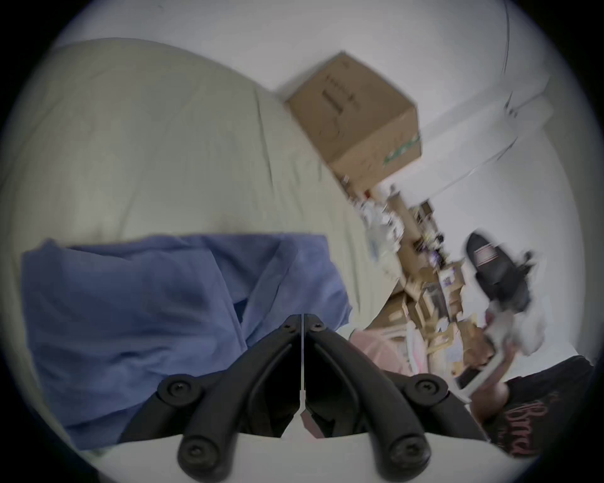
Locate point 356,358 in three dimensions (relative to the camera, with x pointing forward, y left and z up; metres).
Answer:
(0.062, -0.023, -0.048)

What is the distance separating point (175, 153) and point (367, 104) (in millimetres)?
816

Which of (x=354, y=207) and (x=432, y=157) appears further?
(x=432, y=157)

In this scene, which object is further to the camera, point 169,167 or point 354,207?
point 354,207

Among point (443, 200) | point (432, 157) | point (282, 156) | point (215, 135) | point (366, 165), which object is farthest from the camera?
point (443, 200)

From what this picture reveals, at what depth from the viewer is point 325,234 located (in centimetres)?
44.4

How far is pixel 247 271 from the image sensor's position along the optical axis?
8.34 inches

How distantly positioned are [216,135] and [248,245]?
0.744 ft

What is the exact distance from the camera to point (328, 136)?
2.433ft

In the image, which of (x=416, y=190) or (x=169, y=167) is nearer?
(x=169, y=167)

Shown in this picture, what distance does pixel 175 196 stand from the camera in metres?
0.173

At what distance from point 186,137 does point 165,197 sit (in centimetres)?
12.8

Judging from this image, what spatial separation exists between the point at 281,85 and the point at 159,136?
3.267 ft

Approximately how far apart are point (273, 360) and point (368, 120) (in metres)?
0.863

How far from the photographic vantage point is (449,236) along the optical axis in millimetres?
2511

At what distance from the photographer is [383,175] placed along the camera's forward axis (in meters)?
1.022

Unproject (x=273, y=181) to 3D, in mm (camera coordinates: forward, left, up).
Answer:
(358, 59, 127)

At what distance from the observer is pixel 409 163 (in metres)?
0.959

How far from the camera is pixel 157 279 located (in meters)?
0.125

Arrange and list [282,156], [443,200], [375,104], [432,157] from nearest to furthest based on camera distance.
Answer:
[282,156], [375,104], [432,157], [443,200]

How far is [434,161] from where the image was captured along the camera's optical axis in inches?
87.08

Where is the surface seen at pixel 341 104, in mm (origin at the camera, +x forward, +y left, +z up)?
(693, -191, 672)

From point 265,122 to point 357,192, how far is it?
80.6cm
